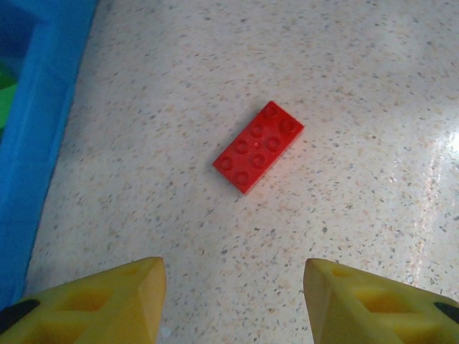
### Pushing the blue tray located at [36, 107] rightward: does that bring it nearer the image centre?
yes

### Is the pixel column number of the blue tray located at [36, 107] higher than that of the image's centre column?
no

